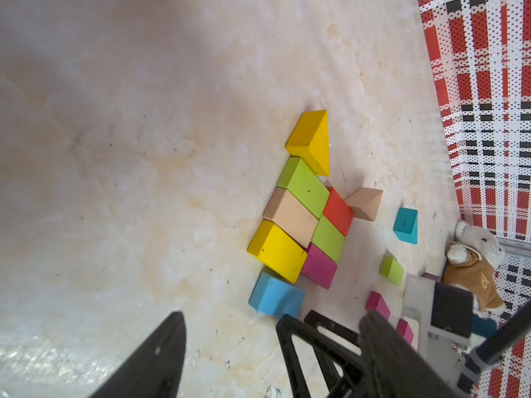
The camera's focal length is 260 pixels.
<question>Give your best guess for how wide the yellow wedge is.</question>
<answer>3.9 cm</answer>
